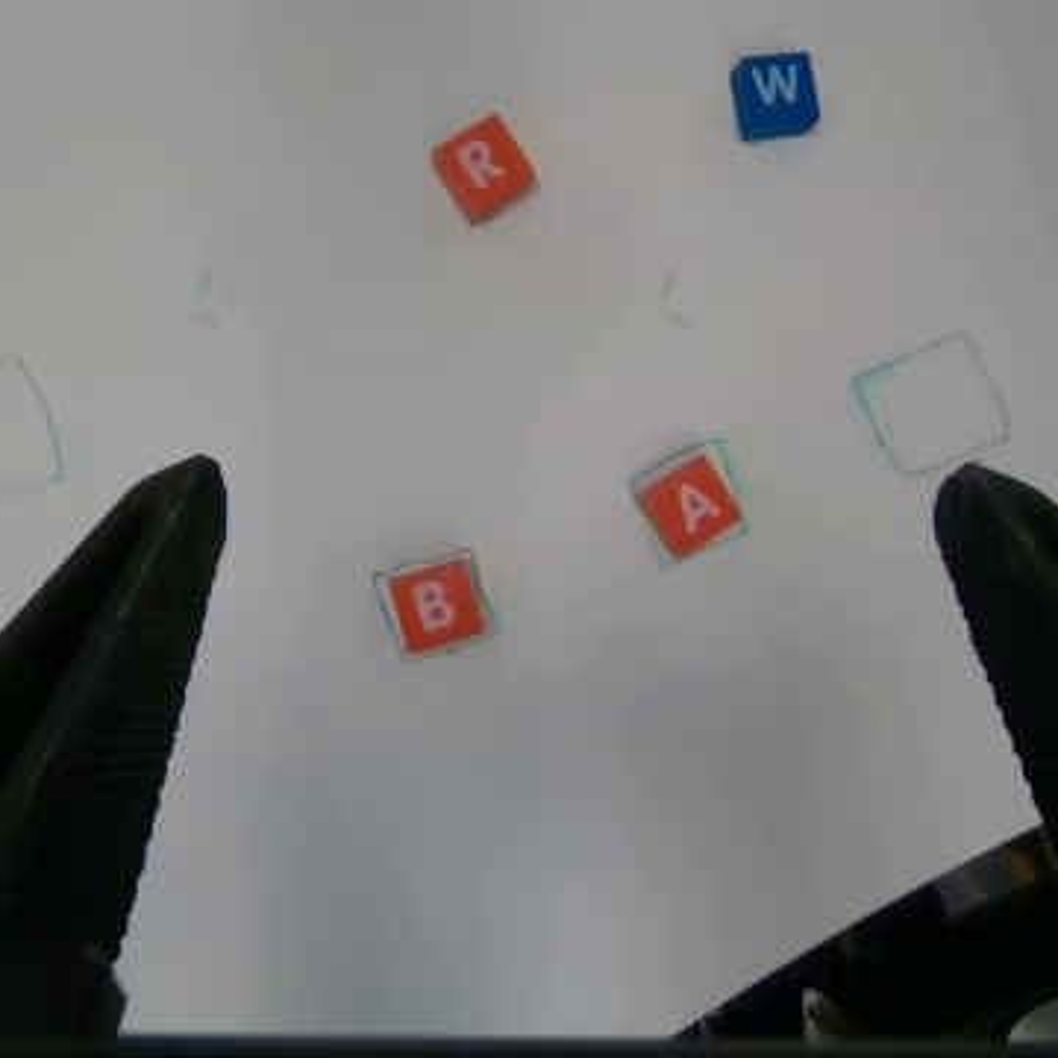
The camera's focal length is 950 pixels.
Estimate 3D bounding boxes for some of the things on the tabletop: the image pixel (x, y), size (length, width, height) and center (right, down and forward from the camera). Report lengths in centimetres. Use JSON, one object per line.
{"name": "blue letter block", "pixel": [771, 95], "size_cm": [3.3, 3.0, 1.7], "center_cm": [9.9, -17.7, 39.3]}

